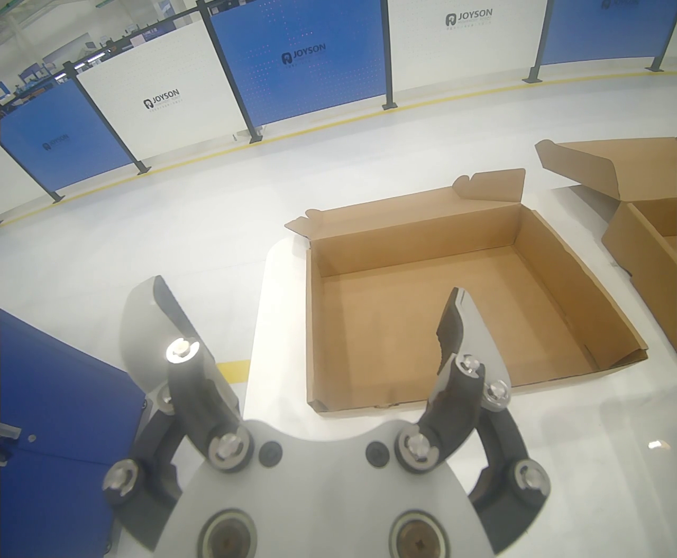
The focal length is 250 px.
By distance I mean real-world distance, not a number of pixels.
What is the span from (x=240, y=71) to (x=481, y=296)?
3.24 meters

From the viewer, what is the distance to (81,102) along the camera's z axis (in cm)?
255.9

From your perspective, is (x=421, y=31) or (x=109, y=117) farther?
(x=109, y=117)

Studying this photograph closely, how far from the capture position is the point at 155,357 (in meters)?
0.08

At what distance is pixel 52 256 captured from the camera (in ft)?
7.62

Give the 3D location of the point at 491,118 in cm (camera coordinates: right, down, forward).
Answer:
(145.8, -144.0, 217.8)

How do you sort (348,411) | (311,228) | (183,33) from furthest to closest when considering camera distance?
(183,33) > (311,228) > (348,411)

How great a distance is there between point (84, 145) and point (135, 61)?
1354mm

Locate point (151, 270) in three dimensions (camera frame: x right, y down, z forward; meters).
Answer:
(-1.296, -0.058, 1.805)

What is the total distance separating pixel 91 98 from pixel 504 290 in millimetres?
4140

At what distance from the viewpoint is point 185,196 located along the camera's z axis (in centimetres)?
243.9

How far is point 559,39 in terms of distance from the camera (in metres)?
2.16

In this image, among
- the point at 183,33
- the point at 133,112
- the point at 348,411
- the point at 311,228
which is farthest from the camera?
the point at 133,112

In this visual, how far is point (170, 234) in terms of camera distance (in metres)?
2.06

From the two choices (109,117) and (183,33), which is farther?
(109,117)

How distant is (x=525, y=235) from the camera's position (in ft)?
1.15

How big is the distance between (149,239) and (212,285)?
3.293ft

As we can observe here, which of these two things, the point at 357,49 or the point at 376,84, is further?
the point at 376,84

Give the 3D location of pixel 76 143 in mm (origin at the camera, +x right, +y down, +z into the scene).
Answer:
(-3138, -1680, 2896)

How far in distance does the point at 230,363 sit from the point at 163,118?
10.189ft

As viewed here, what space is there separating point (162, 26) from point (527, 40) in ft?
11.68

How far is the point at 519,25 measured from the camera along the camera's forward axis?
2.13m

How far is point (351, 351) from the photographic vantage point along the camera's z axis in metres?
0.33
